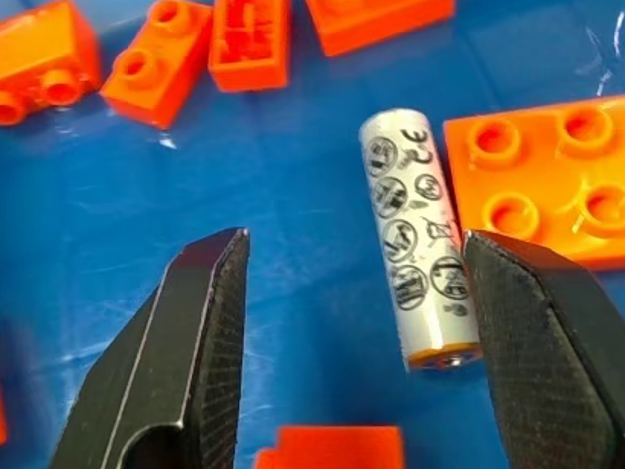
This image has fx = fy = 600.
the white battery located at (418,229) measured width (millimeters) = 15
